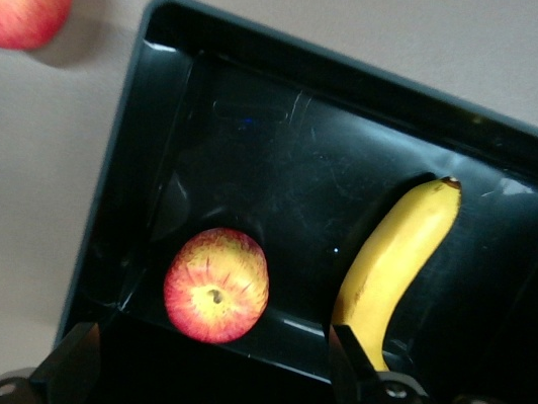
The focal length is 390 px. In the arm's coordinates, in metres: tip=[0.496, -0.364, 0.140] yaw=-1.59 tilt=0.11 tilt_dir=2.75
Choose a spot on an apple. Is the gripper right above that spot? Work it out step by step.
Apple: at (216, 281)
Spot straight below the gripper: (227, 271)
Gap right in the picture ≈ -0.008 m
Gap up in the picture ≈ -0.007 m
Picture right, in the arm's axes = (cos(yaw), sin(yaw)) = (cos(-1.59), sin(-1.59)) = (-0.019, -1.000)
Picture up, in the arm's axes = (-sin(yaw), cos(yaw)) = (1.000, -0.019)
Move = gap right × picture right + gap up × picture up = -0.008 × (-0.019, -1.000) + (-0.007) × (1.000, -0.019) = (-0.007, 0.008) m
Target = tip + move = (0.496, -0.364) + (-0.007, 0.008) = (0.489, -0.356) m
Distance to move = √((-0.007)² + 0.008²) = 0.011 m
Lined up (within 0.02 m)? 0.011 < 0.02, so yes
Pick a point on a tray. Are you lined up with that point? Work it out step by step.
Tray: at (261, 133)
Spot straight below the gripper: (227, 271)
Gap right in the picture ≈ 0.022 m
Gap up in the picture ≈ 0.083 m
Picture right, in the arm's axes = (cos(yaw), sin(yaw)) = (cos(-1.59), sin(-1.59)) = (-0.019, -1.000)
Picture up, in the arm's axes = (-sin(yaw), cos(yaw)) = (1.000, -0.019)
Move = gap right × picture right + gap up × picture up = 0.022 × (-0.019, -1.000) + 0.083 × (1.000, -0.019) = (0.083, -0.024) m
Target = tip + move = (0.496, -0.364) + (0.083, -0.024) = (0.579, -0.388) m
Distance to move = √(0.083² + (-0.024)²) = 0.086 m
Lined up (within 0.02 m)? 0.086 ≥ 0.02, so no
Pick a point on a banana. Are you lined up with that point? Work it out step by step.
Banana: at (412, 231)
Spot straight below the gripper: (227, 271)
Gap right in the picture ≈ 0.123 m
Gap up in the picture ≈ 0.016 m
Picture right, in the arm's axes = (cos(yaw), sin(yaw)) = (cos(-1.59), sin(-1.59)) = (-0.019, -1.000)
Picture up, in the arm's axes = (-sin(yaw), cos(yaw)) = (1.000, -0.019)
Move = gap right × picture right + gap up × picture up = 0.123 × (-0.019, -1.000) + 0.016 × (1.000, -0.019) = (0.014, -0.123) m
Target = tip + move = (0.496, -0.364) + (0.014, -0.123) = (0.510, -0.487) m
Distance to move = √(0.014² + (-0.123)²) = 0.124 m
Lined up (within 0.02 m)? 0.124 ≥ 0.02, so no
